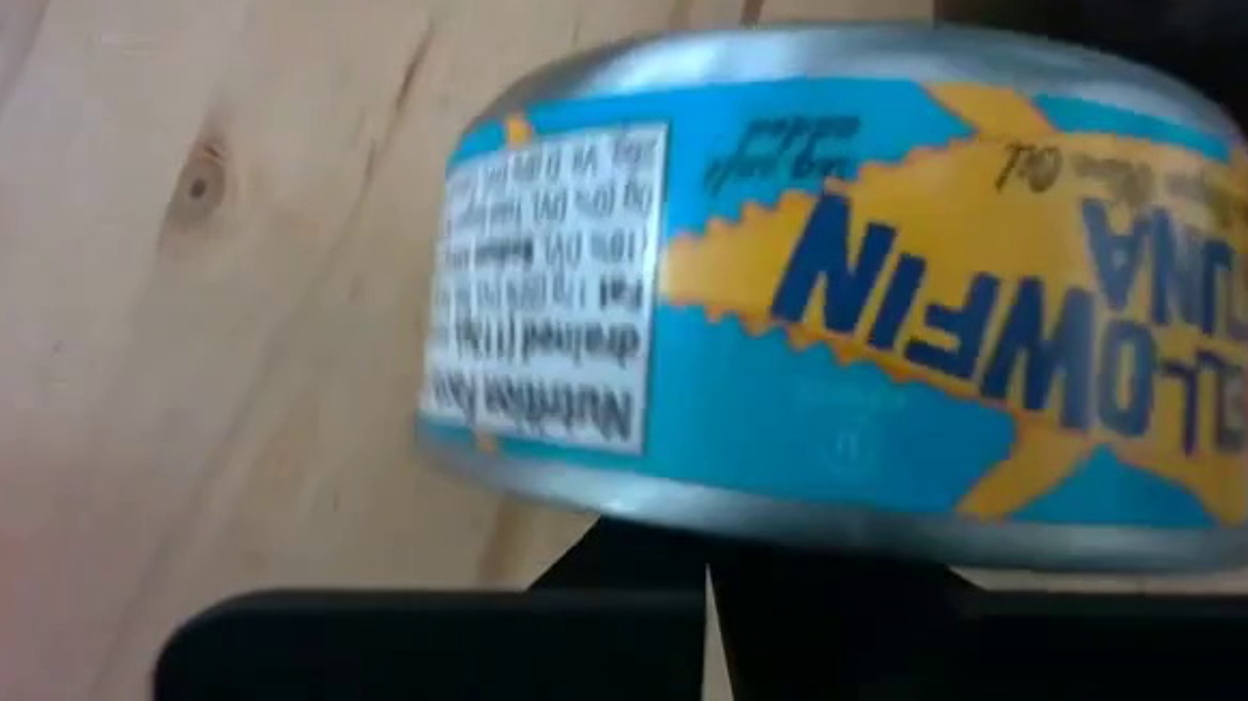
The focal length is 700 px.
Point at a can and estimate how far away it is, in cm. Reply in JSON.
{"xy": [846, 302], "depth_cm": 5.8}
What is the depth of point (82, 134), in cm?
11.9
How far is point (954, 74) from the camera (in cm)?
6.0
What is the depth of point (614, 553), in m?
0.064
